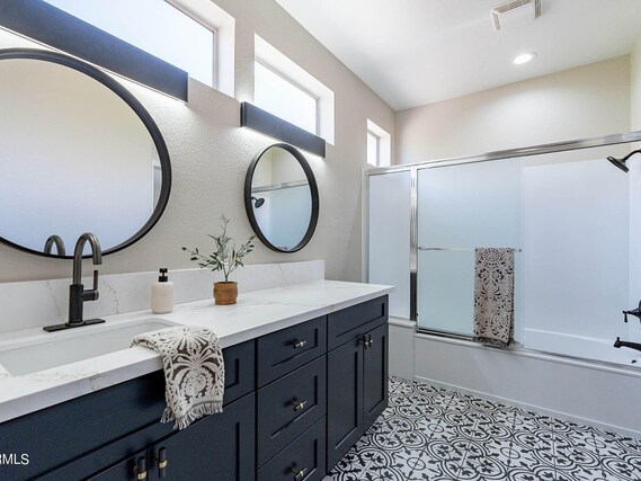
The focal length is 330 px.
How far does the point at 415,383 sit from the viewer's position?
108 inches

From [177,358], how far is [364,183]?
260cm

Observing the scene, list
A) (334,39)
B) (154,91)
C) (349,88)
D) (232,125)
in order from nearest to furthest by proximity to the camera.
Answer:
(154,91)
(232,125)
(334,39)
(349,88)

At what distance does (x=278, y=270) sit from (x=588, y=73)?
3166mm

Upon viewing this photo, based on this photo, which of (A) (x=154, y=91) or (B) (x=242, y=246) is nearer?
(A) (x=154, y=91)

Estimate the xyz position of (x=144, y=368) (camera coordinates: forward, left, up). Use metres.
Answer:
(0.79, 0.43, -0.31)

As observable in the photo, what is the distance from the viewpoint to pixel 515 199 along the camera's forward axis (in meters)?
2.58

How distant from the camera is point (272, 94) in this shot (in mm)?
2257

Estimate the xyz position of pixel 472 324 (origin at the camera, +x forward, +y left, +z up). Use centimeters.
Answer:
(268, -121, -67)

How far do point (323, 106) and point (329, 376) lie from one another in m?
2.11

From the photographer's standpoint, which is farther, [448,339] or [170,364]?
[448,339]

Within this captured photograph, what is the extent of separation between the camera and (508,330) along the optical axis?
2485 millimetres

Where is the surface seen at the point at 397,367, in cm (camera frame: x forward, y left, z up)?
(287, -66, -110)

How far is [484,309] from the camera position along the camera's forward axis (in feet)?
8.49

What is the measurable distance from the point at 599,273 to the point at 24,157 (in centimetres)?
386

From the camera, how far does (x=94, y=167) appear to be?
4.05ft

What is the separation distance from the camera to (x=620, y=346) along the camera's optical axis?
7.95 feet

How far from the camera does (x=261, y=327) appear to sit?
1142mm

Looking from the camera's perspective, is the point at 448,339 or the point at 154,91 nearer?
the point at 154,91

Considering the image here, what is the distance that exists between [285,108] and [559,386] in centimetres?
269

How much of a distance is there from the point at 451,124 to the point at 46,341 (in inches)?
147

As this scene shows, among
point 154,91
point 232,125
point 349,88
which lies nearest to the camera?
point 154,91

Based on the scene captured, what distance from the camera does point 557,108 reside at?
121 inches
